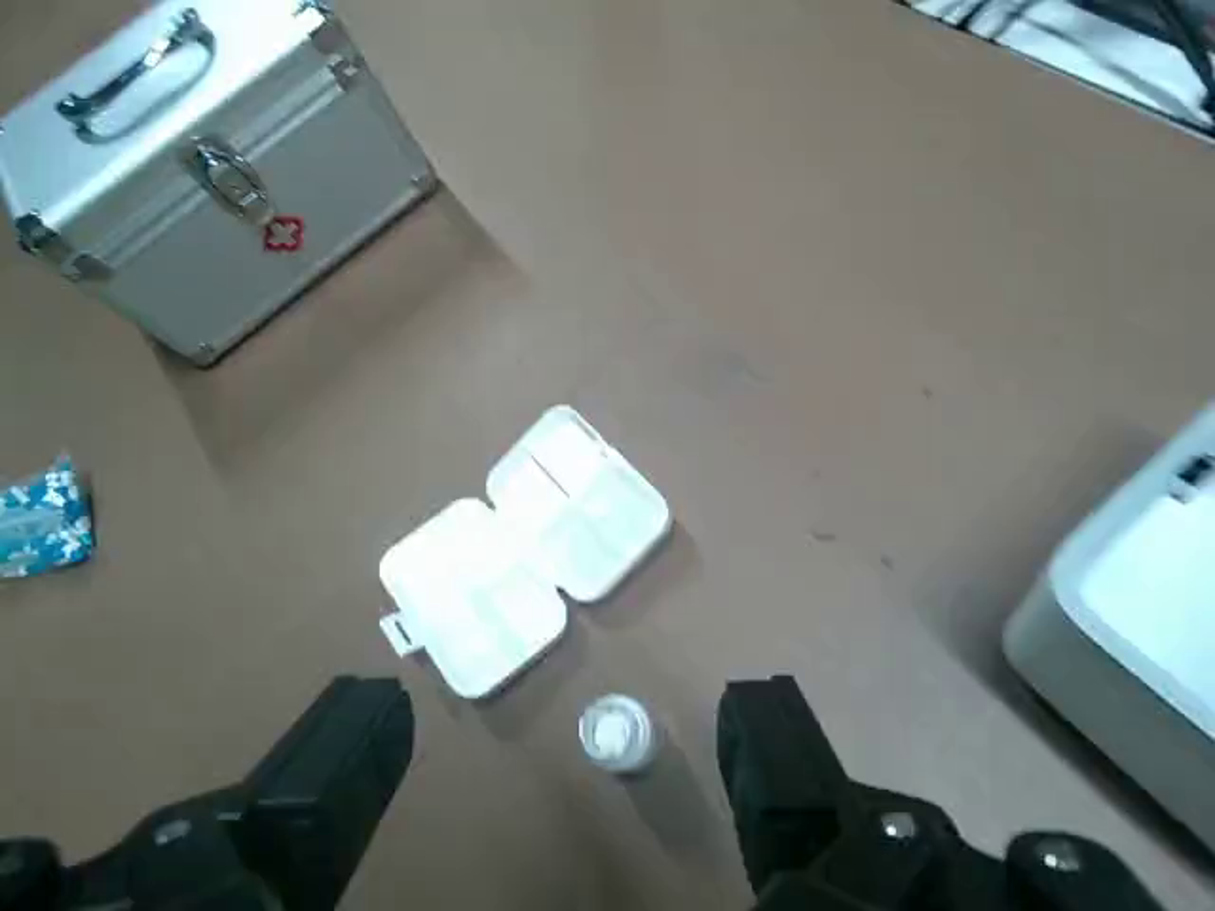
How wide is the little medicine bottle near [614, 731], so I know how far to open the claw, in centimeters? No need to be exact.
4

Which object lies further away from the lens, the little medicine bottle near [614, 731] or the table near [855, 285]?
table

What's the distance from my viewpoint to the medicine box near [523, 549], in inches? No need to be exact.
17

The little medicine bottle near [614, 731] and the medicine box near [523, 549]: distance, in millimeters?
129

